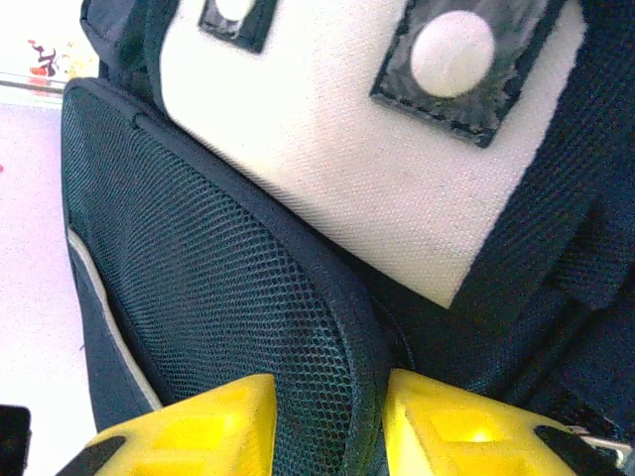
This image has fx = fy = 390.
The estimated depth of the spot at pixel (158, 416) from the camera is 0.07 m.
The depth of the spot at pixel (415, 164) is 0.08 m.
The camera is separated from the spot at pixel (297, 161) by 0.09 m.
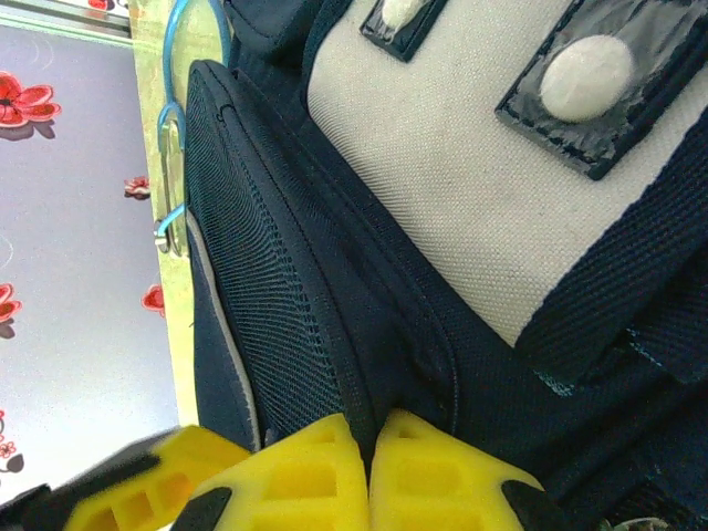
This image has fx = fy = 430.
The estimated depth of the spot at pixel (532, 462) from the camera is 0.10 m.
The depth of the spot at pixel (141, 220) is 0.67 m.
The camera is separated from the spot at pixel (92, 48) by 0.62 m.
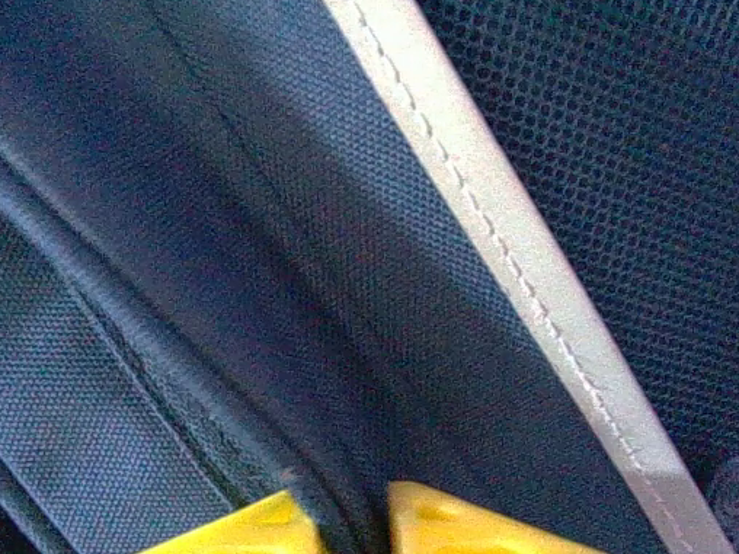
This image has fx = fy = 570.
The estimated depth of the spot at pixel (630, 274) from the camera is 0.10 m.
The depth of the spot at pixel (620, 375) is 0.10 m.
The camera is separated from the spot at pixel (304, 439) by 0.08 m.
